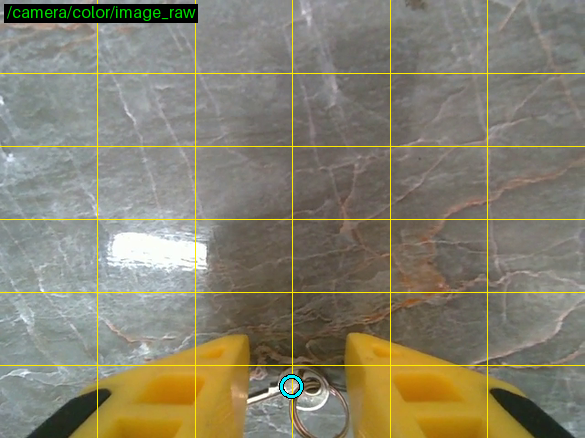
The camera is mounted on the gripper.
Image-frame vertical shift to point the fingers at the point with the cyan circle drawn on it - Down
